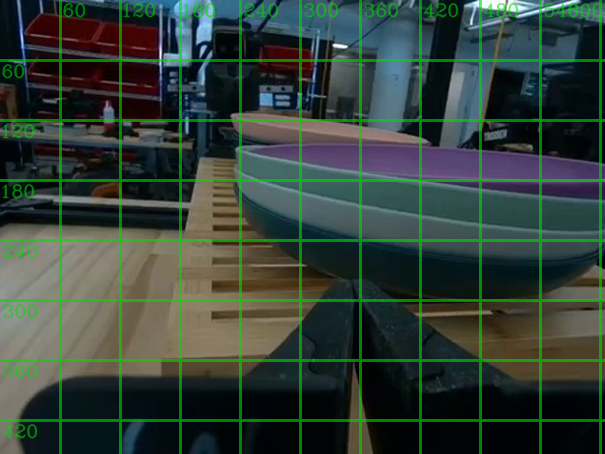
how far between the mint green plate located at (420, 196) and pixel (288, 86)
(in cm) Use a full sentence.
As the crow flies, the mint green plate located at (420, 196) to pixel (288, 86) is 51.2 cm.
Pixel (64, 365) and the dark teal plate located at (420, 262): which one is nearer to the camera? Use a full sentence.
Comparing how far pixel (64, 365) and the dark teal plate located at (420, 262) are from the camera, the nearer is the dark teal plate located at (420, 262).
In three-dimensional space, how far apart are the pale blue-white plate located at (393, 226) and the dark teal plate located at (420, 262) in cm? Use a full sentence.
The direct distance between the pale blue-white plate located at (393, 226) and the dark teal plate located at (420, 262) works out to 1.7 cm.
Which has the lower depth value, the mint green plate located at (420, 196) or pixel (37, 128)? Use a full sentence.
The nearer to the camera, of the mint green plate located at (420, 196) and pixel (37, 128), is the mint green plate located at (420, 196).
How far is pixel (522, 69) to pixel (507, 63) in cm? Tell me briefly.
The straight-line distance between pixel (522, 69) and pixel (507, 63) is 21.9 cm.
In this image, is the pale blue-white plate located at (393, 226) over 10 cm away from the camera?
yes
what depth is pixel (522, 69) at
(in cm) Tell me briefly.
In camera coordinates, pixel (522, 69) has a depth of 510.0 cm.
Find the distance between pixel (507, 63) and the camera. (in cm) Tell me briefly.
The depth of pixel (507, 63) is 508.8 cm.
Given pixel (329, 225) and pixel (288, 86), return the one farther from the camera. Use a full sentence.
Of the two, pixel (329, 225) and pixel (288, 86), the farther is pixel (288, 86).
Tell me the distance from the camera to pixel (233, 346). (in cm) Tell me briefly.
The camera sees pixel (233, 346) at a depth of 13.9 cm.
